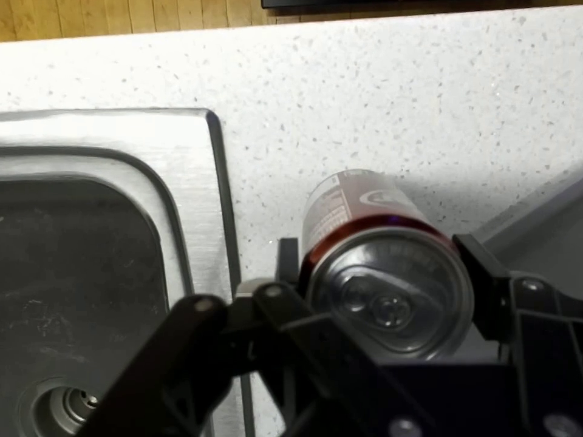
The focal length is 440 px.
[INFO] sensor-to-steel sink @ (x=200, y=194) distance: 10.5 in
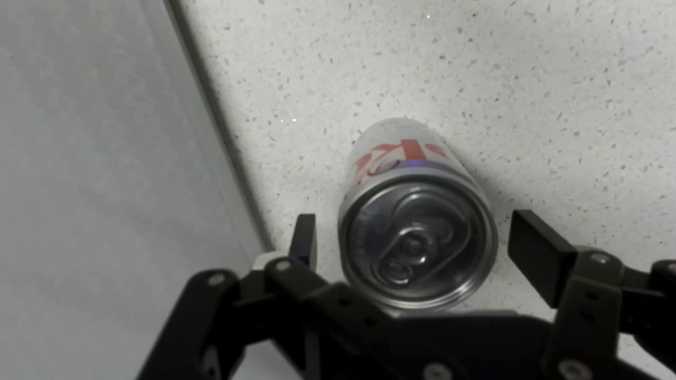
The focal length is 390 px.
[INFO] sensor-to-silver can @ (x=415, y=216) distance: 5.3 in
